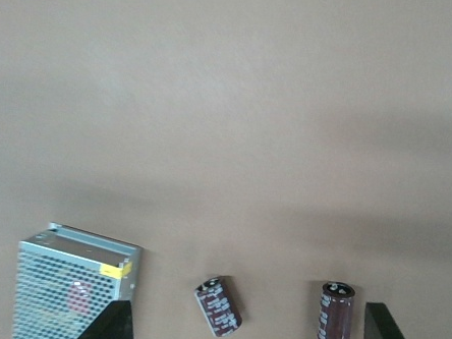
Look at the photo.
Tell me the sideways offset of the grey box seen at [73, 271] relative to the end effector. Best guess: 17.3 centimeters left.
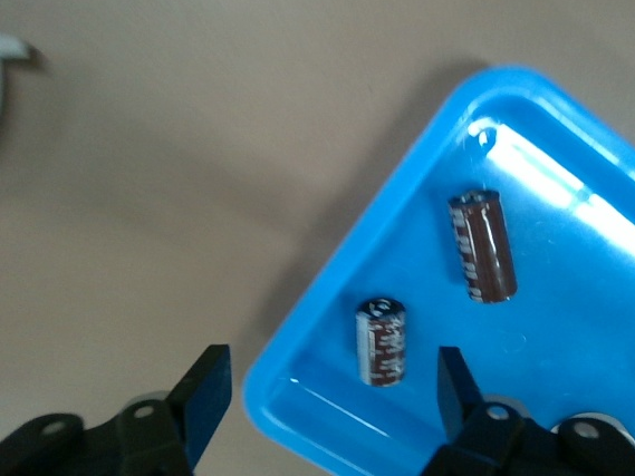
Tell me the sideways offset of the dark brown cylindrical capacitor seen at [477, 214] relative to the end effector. Best guess: 7.3 centimeters right.
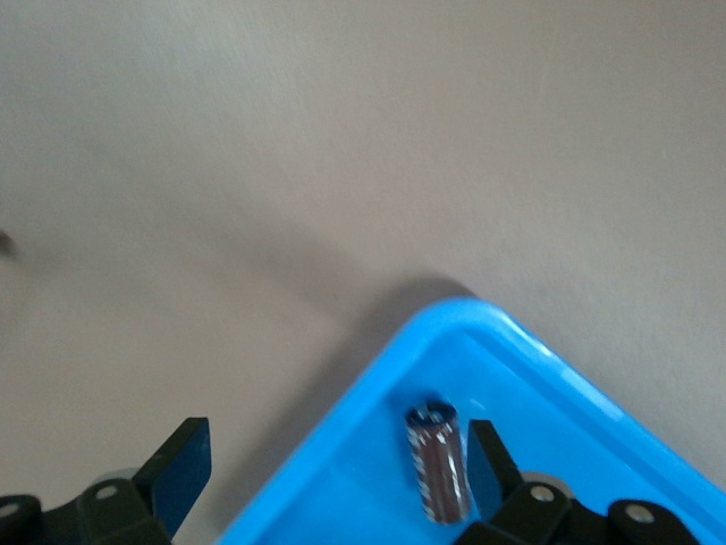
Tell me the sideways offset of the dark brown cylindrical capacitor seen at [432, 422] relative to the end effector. Best guess: 4.6 centimeters right.
